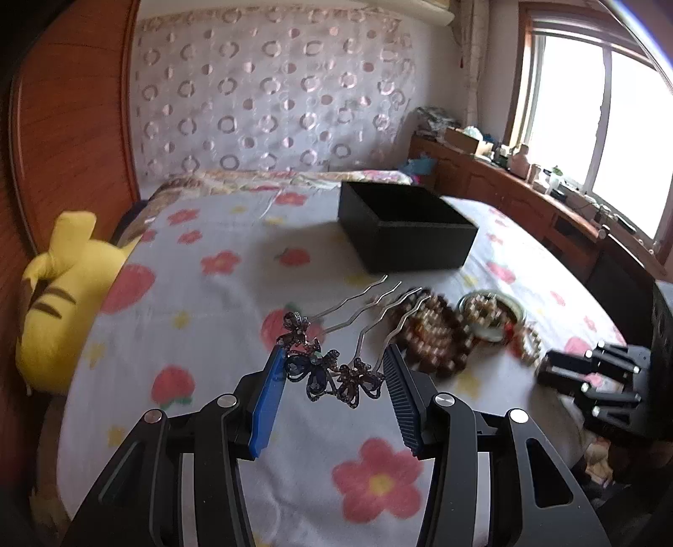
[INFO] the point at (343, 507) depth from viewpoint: 0.10 metres
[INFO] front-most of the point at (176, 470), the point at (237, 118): the point at (176, 470)
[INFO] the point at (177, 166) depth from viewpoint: 1.63 metres
